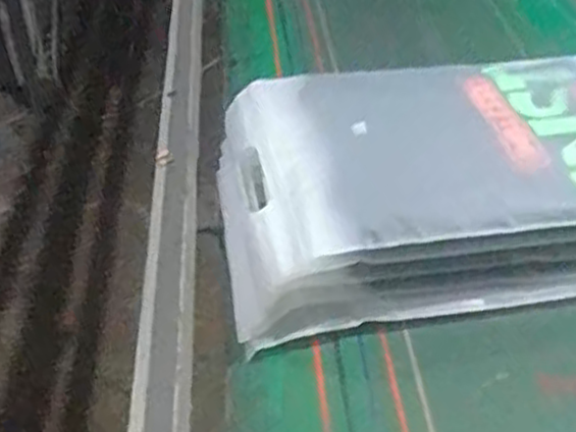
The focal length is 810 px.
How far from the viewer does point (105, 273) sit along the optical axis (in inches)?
76.70

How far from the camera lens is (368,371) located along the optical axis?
528 millimetres

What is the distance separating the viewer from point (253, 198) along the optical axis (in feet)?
2.054

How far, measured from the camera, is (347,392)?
0.515m

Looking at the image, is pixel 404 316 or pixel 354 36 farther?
pixel 354 36

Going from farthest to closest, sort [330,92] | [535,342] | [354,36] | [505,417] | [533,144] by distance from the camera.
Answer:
[354,36] → [330,92] → [533,144] → [535,342] → [505,417]

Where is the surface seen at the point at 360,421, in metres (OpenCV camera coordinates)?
(0.045, 0.127, 0.494)

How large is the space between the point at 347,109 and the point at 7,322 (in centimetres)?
147.1

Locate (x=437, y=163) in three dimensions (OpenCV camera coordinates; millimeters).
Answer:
(111, -39, 589)

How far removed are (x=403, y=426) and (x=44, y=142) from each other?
2134 mm

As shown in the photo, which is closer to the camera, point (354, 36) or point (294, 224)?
point (294, 224)

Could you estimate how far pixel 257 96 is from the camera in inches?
28.45

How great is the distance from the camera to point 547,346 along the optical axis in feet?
1.773

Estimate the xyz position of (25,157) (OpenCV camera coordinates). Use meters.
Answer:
(-0.770, -0.172, 2.446)

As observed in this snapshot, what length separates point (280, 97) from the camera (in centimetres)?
71.1

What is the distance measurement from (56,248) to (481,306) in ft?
5.236

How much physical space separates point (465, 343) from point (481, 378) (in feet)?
0.107

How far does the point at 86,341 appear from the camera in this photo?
6.252 feet

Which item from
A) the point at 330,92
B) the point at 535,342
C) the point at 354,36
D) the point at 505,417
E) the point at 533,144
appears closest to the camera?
the point at 505,417

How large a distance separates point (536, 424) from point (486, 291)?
0.114 metres

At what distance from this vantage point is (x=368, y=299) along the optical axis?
0.557 m

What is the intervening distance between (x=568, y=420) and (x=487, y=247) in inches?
5.07

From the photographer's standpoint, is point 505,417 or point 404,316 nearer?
point 505,417
